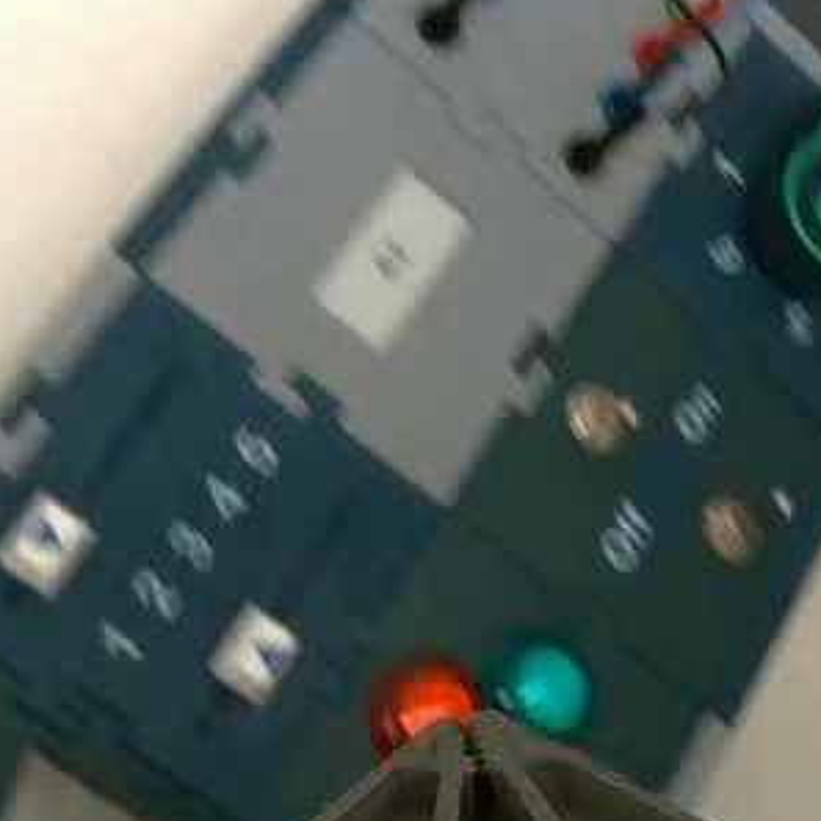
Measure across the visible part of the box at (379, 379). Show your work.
Physical size: about 21.7 cm
Opposite edges: (151, 195), (753, 682)
Size in pixels = sqrt((753 - 151)^2 + (682 - 195)^2) = 774 px
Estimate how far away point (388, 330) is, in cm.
32.6
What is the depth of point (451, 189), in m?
0.338
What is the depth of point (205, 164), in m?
0.313
